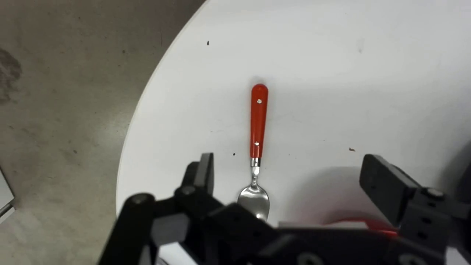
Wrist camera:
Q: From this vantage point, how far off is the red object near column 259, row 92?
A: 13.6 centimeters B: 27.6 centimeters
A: B: 27.6 centimeters
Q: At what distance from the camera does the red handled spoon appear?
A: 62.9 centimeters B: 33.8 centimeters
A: B: 33.8 centimeters
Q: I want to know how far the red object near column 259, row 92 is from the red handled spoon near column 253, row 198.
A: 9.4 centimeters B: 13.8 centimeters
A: B: 13.8 centimeters
